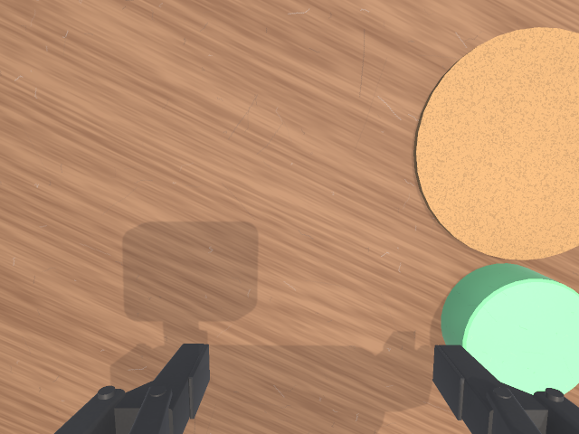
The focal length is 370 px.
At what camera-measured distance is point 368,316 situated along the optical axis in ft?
0.578

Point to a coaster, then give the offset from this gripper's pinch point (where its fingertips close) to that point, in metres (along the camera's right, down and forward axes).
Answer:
[531, 144], offset (0.093, -0.088, 0.016)

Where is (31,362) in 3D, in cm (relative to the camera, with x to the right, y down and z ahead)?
(-12.7, 7.2, 18.4)

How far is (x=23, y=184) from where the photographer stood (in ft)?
0.564

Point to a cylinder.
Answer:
(522, 327)

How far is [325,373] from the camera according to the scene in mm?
181

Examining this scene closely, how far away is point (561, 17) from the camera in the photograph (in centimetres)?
15.5

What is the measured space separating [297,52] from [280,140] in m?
0.038

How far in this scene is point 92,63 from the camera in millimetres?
163

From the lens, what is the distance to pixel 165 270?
0.176 metres

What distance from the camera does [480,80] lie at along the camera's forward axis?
0.156 m

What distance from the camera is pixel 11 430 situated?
0.623 ft

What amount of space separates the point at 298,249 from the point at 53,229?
0.115m

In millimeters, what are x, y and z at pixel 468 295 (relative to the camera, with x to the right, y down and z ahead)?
(78, 34, 159)

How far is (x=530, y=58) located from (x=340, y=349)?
0.154 meters

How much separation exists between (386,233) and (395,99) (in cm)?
6.0
